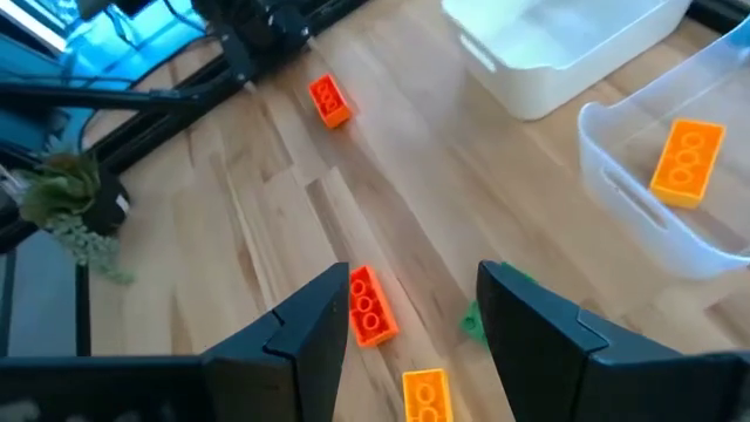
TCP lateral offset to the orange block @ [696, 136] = 232 mm right
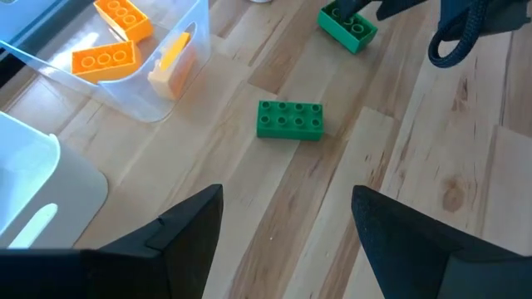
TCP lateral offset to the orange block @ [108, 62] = 177 mm left
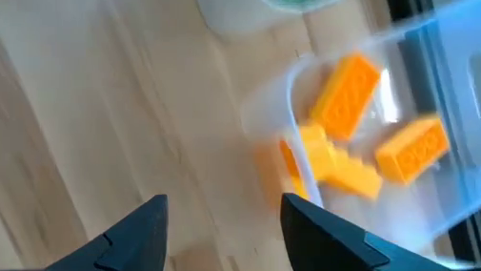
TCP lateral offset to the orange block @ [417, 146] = 190 mm right
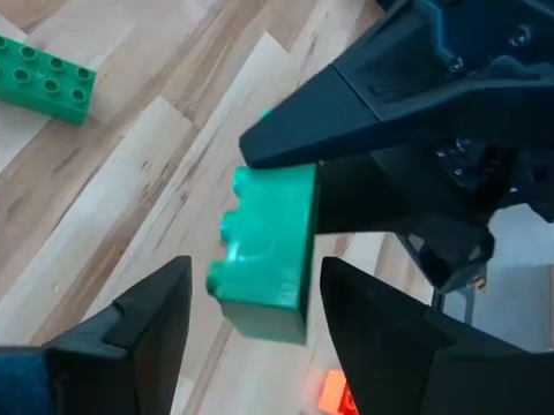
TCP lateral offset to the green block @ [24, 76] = 134 mm left
